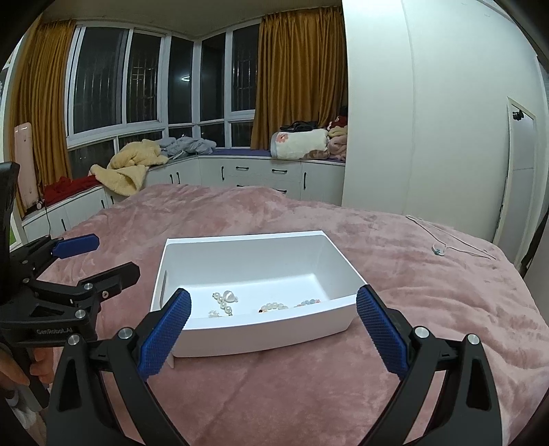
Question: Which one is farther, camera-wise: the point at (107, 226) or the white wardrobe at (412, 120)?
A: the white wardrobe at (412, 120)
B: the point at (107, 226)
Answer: A

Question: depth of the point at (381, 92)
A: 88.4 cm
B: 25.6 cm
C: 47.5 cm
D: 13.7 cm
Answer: A

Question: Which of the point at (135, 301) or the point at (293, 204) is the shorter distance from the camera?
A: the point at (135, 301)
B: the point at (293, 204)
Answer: A

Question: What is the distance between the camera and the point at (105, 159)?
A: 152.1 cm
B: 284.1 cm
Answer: A

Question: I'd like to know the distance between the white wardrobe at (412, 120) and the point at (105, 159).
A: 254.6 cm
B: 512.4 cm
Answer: A

